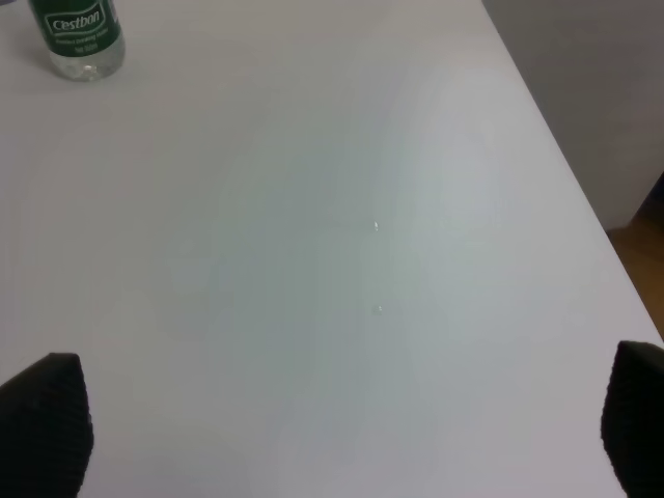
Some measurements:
Distance of point (634, 220) from the lens?
A) 66 centimeters B) 282 centimeters C) 136 centimeters D) 584 centimeters
C)
What's the distance from my viewpoint to the bottle at (78, 36)?
A) 10 centimeters B) 48 centimeters C) 17 centimeters D) 28 centimeters
B)
How far is point (343, 159) from me, looking through this camera?
A) 47 centimeters B) 23 centimeters C) 94 centimeters
A)
Estimate depth: point (196, 16).
A) 56 centimeters B) 36 centimeters C) 87 centimeters
A)
How far into the scene is point (144, 466), counting from the camera?
A) 34 centimeters B) 19 centimeters C) 61 centimeters
A)
Tell me how far into the scene point (162, 391) sits, measured from the camera.
A) 20 centimeters B) 64 centimeters C) 36 centimeters D) 114 centimeters
C)
Say which is more distant from the camera: point (384, 377) or point (339, 23).
A) point (384, 377) B) point (339, 23)
B)
How far is the bottle at (78, 36) to point (162, 391)?
A) 57 centimeters B) 7 centimeters C) 29 centimeters D) 14 centimeters
C)
